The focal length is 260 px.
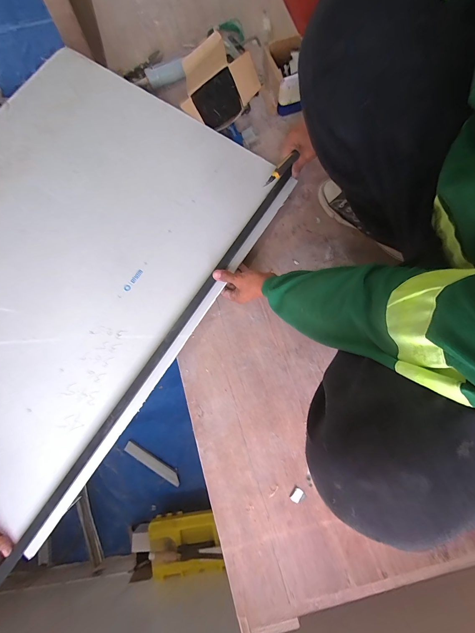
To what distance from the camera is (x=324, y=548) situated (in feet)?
1.758

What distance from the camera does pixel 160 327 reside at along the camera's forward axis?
61.0 centimetres

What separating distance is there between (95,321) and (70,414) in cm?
20.2

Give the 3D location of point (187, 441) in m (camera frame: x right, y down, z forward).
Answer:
(-0.237, 0.601, 1.258)

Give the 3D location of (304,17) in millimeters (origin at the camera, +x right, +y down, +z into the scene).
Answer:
(312, -1402, 1213)

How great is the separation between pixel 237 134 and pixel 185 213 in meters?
0.306

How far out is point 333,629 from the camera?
72.2 centimetres

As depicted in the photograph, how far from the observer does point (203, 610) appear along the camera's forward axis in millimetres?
819

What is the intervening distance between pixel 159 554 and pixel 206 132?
1.414 m

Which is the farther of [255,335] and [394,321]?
[255,335]

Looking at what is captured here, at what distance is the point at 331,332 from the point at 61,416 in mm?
571

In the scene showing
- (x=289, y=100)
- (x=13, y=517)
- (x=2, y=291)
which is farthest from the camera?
(x=289, y=100)

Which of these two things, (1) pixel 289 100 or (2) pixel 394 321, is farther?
(1) pixel 289 100

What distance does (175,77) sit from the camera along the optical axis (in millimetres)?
781

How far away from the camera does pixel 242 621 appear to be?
516mm

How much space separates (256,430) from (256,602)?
32.0cm

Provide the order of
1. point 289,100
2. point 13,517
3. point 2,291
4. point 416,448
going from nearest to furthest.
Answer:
point 416,448, point 13,517, point 2,291, point 289,100

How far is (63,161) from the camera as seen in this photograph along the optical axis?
26.40 inches

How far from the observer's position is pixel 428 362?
0.700 ft

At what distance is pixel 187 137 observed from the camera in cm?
70.1

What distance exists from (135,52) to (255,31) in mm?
392

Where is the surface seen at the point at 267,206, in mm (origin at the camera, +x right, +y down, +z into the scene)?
(76, -276, 652)
